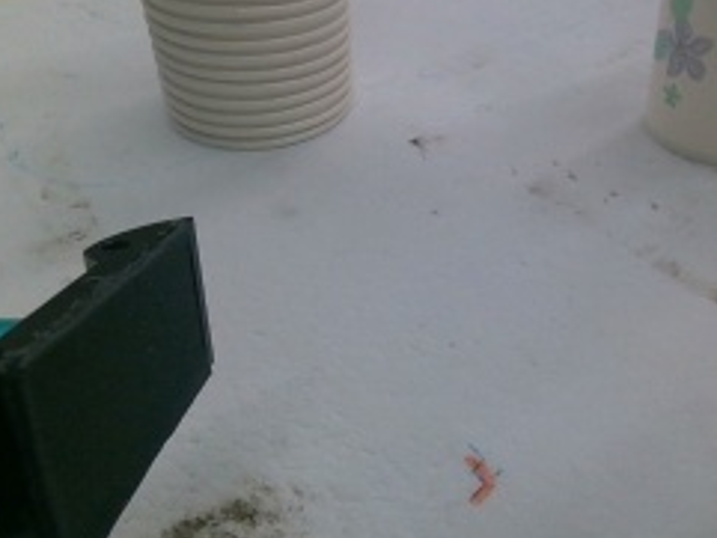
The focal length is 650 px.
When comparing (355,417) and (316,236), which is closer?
(355,417)

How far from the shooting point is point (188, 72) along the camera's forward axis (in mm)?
227

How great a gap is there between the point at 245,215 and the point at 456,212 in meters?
0.067

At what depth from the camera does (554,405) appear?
14.9cm

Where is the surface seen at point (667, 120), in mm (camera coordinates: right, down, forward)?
(116, -56, 227)

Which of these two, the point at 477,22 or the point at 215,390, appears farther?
the point at 477,22

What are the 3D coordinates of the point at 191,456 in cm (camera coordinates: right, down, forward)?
(-3.4, 4.0, 14.5)

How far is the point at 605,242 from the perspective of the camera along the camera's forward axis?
19.3 cm

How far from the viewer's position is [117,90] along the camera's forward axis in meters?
0.276

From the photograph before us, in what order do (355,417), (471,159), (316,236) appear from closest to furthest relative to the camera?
(355,417) → (316,236) → (471,159)

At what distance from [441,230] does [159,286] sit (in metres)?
0.127

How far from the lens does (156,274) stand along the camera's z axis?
84 mm

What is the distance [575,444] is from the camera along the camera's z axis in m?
0.141

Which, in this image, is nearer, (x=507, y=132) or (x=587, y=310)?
(x=587, y=310)

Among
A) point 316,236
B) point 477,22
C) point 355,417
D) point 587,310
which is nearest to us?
point 355,417

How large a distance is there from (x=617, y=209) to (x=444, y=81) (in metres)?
0.107

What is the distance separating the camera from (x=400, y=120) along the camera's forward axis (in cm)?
25.2

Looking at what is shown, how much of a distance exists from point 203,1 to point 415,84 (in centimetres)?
10.0

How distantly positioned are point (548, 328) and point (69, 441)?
12.8cm

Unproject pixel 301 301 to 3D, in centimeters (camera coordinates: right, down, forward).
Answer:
(-1.4, 0.9, 17.9)

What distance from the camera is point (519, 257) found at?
18.9 centimetres

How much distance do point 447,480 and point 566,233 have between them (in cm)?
9.4

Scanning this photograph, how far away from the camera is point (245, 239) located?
20.0 cm
